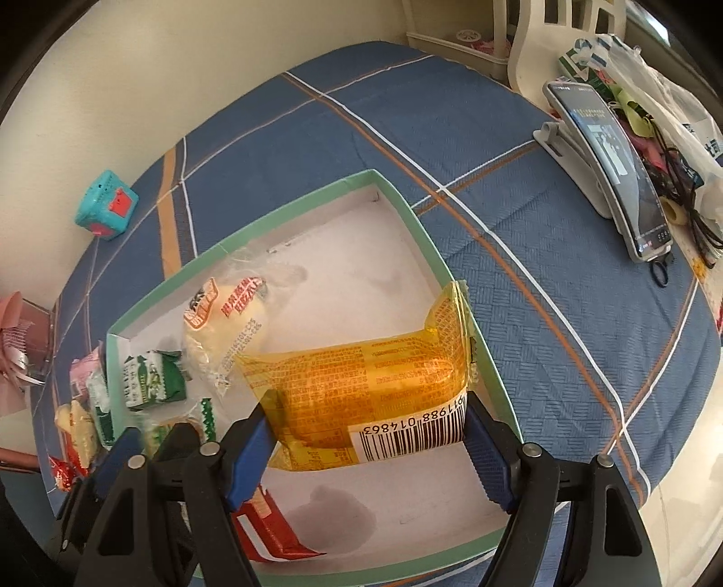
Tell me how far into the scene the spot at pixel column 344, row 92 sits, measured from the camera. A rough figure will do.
25 cm

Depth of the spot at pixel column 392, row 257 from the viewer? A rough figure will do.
18 cm

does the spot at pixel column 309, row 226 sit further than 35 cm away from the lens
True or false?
false

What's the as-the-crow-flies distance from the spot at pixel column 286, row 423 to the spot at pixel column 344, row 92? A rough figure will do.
35 cm

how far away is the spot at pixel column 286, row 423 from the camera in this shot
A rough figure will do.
9 cm

